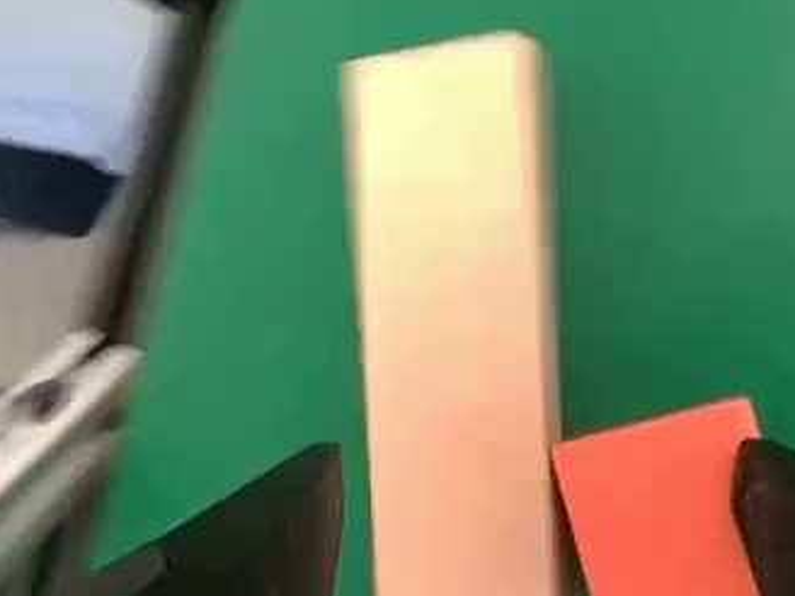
Question: can you tell me if the tan bar at column 447, row 384 is down or up from the red cube at column 658, row 522 in the picture?
Answer: up

Question: The red cube at column 658, row 522 stays put; if you carried the tan bar at column 447, row 384 there, would you move it right or left across the image?
Answer: right

